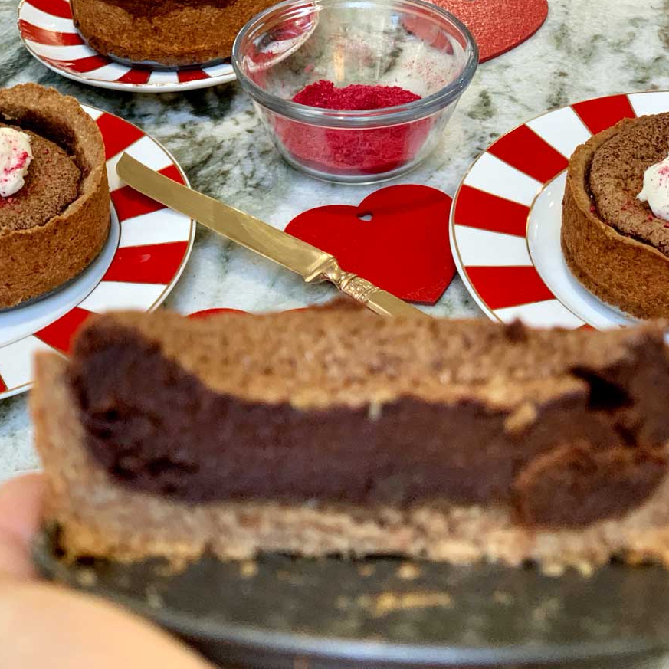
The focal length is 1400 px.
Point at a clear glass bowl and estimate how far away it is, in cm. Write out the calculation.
Pixel: (354, 59)
Opposite edges: (236, 77), (470, 80)
Size in pixels = sqrt((470 - 236)**2 + (80 - 77)**2) = 234 px
Actual size ~ 11.2 cm
Depth = focal length * actual size / size in pixels = 1400 * 11.2 / 234 = 67.0 cm
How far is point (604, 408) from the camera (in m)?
0.39
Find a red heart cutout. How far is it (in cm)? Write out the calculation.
Pixel: (387, 238)
Opposite edges: (293, 219), (450, 254)
Size in pixels = sqrt((450 - 293)**2 + (254 - 219)**2) = 161 px
Actual size ~ 6.8 cm
Depth = focal length * actual size / size in pixels = 1400 * 6.8 / 161 = 59.1 cm
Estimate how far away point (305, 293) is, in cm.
57.7
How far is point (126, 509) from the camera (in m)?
0.39
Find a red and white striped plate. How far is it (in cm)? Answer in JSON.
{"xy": [103, 70], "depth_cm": 68.7}
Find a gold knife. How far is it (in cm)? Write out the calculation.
Pixel: (260, 238)
Opposite edges: (116, 165), (425, 315)
Size in pixels = sqrt((425 - 116)**2 + (315 - 165)**2) = 343 px
Actual size ~ 14.2 cm
Depth = focal length * actual size / size in pixels = 1400 * 14.2 / 343 = 58.0 cm
